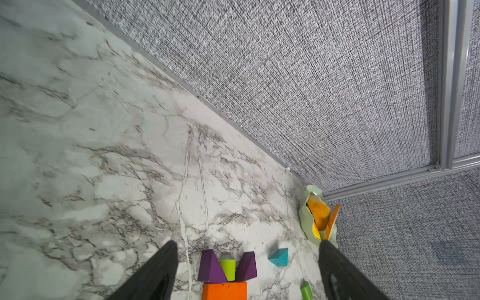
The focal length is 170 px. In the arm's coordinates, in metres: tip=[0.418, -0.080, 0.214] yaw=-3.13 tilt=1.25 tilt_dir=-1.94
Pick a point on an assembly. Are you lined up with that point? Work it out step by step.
Assembly: at (226, 268)
Where the gripper would land, going straight down: (123, 264)
Gap right in the picture: about 0.156 m
Gap up in the picture: about 0.000 m
Picture right, in the arm's axes = (cos(yaw), sin(yaw)) = (cos(-3.13), sin(-3.13)) = (-1.000, -0.012)
Picture up, in the arm's axes = (-sin(yaw), cos(yaw)) = (0.012, -1.000)
Move = gap right * picture right + gap up * picture up = 0.156 * (-1.000, -0.012) + 0.000 * (0.012, -1.000) = (-0.156, -0.002) m
Target = tip + move = (0.418, -0.080) + (-0.156, -0.002) = (0.262, -0.082) m
Length of the move = sqrt((-0.156)^2 + (-0.002)^2) = 0.156 m
Lined up (within 0.02 m)? 0.156 >= 0.02, so no
